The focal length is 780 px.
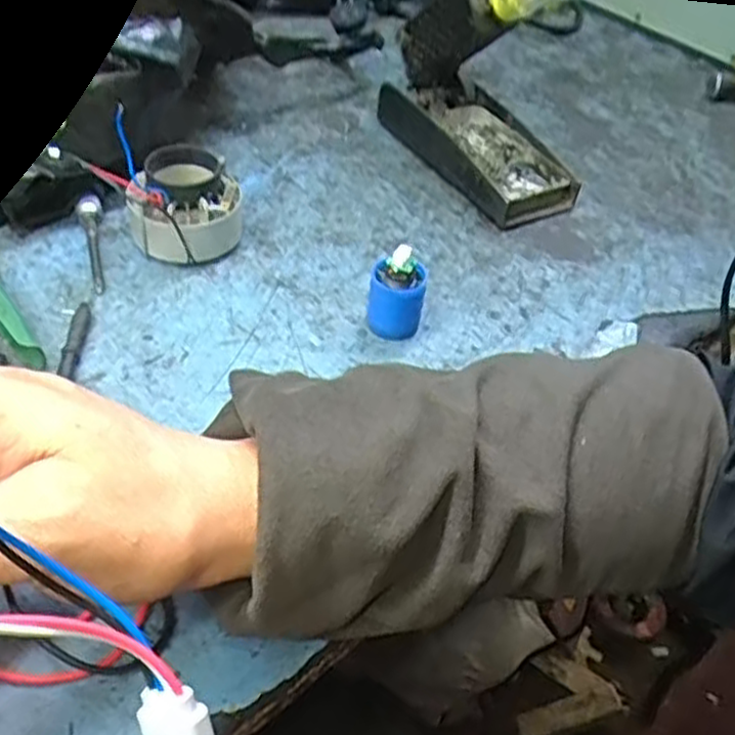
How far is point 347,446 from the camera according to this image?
0.276 metres

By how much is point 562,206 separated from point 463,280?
11.5 cm

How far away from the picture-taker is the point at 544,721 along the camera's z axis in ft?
3.360

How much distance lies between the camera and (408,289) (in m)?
0.428

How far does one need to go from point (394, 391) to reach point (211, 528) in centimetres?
9.2

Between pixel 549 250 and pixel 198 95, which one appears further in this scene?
pixel 198 95

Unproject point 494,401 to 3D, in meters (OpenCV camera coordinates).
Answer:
(0.052, 0.014, 0.321)

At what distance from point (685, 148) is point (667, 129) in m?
0.039

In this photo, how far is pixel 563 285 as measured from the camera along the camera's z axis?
0.497m

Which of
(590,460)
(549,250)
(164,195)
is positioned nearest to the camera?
(590,460)

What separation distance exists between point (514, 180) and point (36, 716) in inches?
17.75

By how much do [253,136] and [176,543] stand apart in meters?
0.419

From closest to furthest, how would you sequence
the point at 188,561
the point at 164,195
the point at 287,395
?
the point at 188,561 < the point at 287,395 < the point at 164,195

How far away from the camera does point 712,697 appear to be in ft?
3.587

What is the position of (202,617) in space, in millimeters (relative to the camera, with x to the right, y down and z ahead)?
(-68, 102, 320)

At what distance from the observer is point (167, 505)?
24.5 centimetres

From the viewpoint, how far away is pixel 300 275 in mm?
479

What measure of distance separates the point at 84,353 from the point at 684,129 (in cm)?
54.1

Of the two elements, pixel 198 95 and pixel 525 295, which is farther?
pixel 198 95

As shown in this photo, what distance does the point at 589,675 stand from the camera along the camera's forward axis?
3.616ft

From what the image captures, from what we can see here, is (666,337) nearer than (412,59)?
Yes

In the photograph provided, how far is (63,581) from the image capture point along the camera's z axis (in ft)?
0.713

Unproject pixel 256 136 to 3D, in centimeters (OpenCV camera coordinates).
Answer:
(-8.4, -17.5, 59.4)
